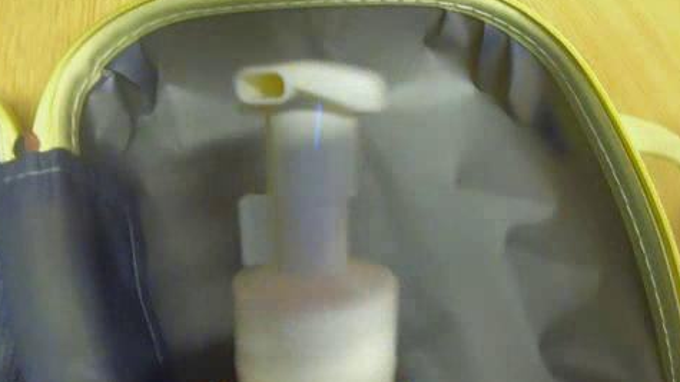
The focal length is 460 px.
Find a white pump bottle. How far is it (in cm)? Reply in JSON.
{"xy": [314, 298], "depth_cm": 10.2}
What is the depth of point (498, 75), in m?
0.215
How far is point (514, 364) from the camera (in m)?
0.203
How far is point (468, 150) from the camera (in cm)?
22.8
